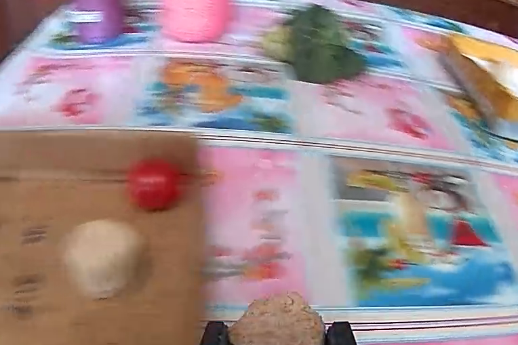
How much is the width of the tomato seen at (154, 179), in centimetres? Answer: 3 centimetres
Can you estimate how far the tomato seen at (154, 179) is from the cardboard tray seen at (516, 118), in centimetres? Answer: I'd say 33 centimetres.
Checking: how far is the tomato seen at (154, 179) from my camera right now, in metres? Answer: Somewhere near 0.23 metres.
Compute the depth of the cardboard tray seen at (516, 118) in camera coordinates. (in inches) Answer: Close to 14 inches.
